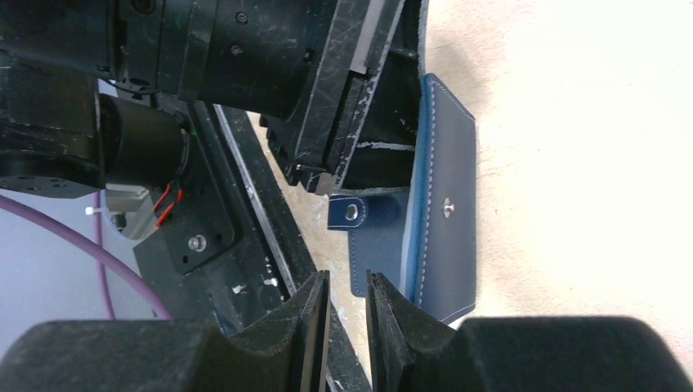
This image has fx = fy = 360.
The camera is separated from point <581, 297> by 18.2cm.
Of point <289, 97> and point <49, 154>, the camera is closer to point <289, 97>.
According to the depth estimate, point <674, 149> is 16.8cm from the camera.
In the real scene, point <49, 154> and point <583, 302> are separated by 28.7cm, point to point.
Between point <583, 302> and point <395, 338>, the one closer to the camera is point <395, 338>.
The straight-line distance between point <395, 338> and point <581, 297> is 15.2cm.
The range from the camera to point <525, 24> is 19.8cm.
